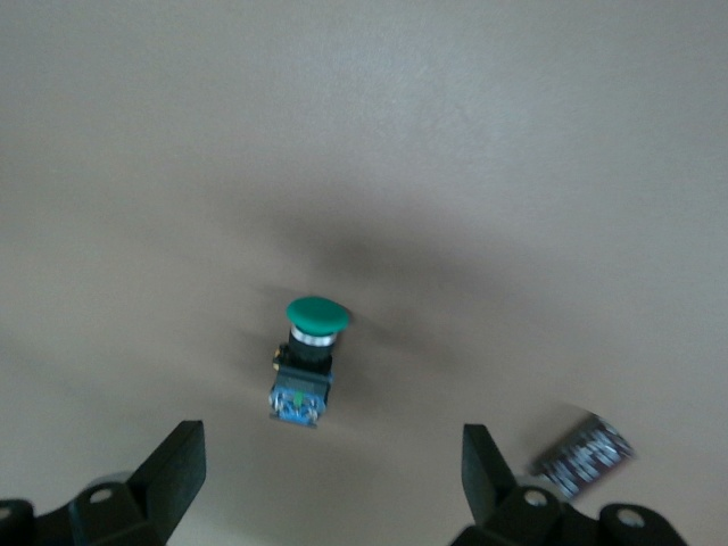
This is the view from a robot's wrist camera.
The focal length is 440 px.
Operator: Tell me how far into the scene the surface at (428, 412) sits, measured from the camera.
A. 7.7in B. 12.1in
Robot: B.
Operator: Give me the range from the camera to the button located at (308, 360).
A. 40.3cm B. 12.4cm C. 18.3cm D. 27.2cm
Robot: D.
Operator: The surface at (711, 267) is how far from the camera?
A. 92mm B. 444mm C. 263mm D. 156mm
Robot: C.
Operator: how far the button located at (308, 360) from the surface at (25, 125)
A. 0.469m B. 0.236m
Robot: B.
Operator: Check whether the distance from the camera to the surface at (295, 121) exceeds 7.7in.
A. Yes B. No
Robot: A.
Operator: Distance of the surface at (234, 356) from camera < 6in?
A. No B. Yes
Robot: A.
